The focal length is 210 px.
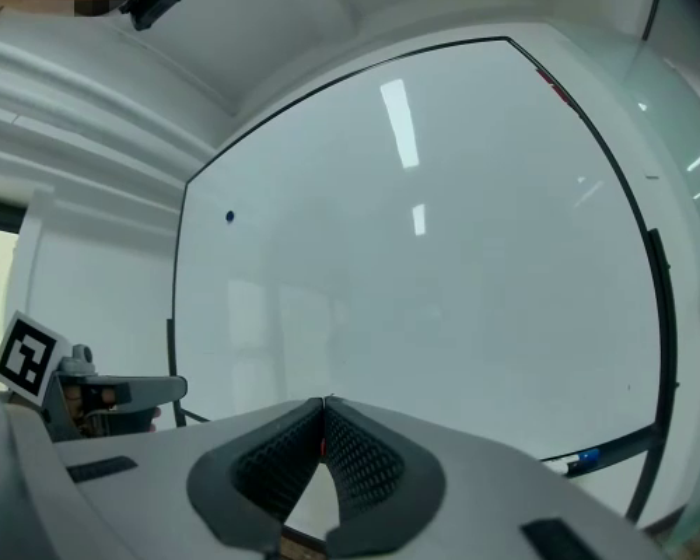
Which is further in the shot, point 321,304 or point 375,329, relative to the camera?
point 321,304

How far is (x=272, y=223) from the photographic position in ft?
1.473

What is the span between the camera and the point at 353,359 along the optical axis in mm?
326

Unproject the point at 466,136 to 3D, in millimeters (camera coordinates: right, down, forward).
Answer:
(208, -251, 316)

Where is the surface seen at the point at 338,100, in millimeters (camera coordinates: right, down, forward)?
(-19, -453, 449)

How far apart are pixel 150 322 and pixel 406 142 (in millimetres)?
1481

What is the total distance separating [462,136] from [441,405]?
435 millimetres

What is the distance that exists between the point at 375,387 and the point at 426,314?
134mm

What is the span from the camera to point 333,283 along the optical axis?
14.31 inches

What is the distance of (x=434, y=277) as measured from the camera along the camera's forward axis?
0.994 ft

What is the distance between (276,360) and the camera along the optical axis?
0.381 meters

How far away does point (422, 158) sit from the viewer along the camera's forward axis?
34.1 cm

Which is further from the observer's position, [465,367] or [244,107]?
[244,107]

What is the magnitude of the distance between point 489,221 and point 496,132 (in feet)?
0.585

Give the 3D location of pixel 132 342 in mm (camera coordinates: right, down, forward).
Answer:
(-1203, 334, 798)

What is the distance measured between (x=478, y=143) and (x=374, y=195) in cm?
20.4

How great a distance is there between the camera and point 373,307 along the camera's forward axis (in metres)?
0.329

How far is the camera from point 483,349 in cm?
26.0

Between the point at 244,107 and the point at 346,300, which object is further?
the point at 244,107

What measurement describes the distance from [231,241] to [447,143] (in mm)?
526

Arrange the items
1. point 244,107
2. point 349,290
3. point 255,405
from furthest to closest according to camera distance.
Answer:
point 244,107
point 255,405
point 349,290

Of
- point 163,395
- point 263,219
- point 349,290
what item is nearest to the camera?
point 163,395

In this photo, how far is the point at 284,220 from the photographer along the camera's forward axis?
0.435 m
